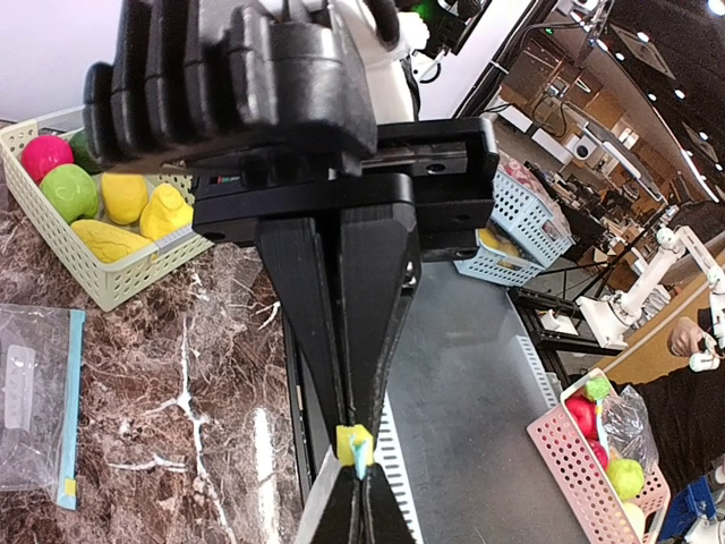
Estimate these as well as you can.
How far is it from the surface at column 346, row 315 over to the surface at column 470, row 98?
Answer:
Approx. 0.682 m.
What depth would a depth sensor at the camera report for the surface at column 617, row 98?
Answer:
Approx. 4.121 m.
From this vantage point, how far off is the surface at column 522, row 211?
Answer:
Approx. 0.630 m.
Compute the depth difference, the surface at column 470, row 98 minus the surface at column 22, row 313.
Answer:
Approx. 0.366 m.
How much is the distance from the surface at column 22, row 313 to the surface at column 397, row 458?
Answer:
Approx. 0.433 m.
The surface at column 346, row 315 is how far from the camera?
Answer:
Approx. 0.111 m.
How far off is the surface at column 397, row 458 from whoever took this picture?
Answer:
Approx. 0.403 m.
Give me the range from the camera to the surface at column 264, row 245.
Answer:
Approx. 0.114 m.
